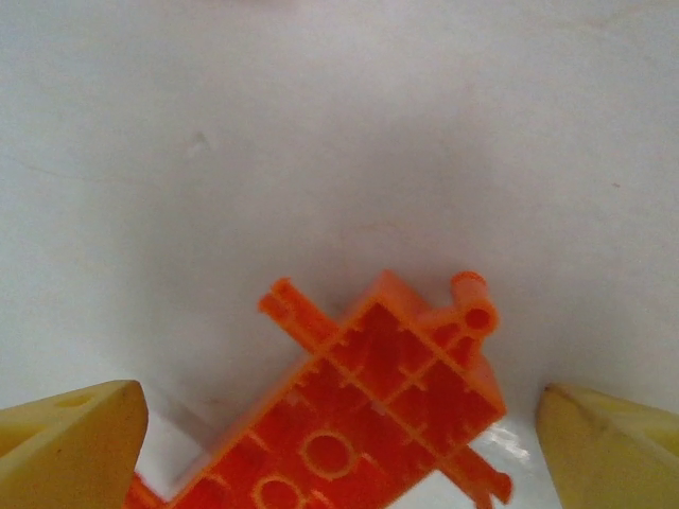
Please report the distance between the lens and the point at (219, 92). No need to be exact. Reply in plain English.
The range from the camera to the point at (219, 92) is 95 millimeters.

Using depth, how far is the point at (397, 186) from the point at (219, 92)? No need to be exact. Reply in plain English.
Going straight from the point at (397, 186) to the point at (219, 92) covers 46 millimeters.

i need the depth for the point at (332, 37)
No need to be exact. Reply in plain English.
By my estimate, the point at (332, 37) is 88 millimeters from the camera.

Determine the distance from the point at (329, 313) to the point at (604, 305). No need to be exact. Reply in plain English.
distance from the point at (329, 313) to the point at (604, 305) is roughly 60 millimeters

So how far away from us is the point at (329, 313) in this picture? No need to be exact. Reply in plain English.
Looking through the camera, the point at (329, 313) is about 101 millimeters away.

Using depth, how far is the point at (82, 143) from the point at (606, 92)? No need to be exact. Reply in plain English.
As the crow flies, the point at (82, 143) to the point at (606, 92) is 119 millimeters.

